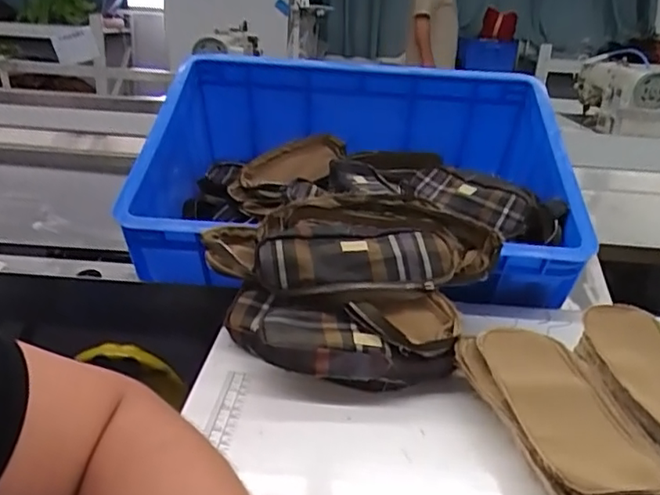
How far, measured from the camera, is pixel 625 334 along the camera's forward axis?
500mm

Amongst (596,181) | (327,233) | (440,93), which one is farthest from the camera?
(596,181)

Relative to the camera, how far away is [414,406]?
0.48 metres

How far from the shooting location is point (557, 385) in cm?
44.8

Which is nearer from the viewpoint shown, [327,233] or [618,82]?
[327,233]

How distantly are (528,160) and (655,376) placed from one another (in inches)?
21.20

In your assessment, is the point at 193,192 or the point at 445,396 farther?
the point at 193,192

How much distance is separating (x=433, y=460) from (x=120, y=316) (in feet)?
1.36

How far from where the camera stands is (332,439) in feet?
1.47

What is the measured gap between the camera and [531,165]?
0.95m

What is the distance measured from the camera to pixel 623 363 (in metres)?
0.48

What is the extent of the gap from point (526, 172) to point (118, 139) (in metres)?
0.67

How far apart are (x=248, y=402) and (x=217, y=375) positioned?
1.93 inches

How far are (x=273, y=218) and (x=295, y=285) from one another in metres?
0.11

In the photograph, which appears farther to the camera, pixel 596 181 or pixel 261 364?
pixel 596 181

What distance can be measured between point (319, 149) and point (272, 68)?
0.431 feet

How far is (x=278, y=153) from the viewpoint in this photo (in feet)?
2.76

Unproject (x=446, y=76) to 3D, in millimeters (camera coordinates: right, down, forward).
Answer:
(165, -242, 825)

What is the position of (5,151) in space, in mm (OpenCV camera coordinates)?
(-544, -161, 978)

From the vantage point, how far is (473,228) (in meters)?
0.58

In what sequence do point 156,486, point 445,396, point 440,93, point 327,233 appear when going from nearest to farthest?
point 156,486
point 445,396
point 327,233
point 440,93

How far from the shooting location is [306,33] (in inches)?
62.27

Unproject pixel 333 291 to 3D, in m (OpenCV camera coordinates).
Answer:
(0.003, 0.039, 0.519)
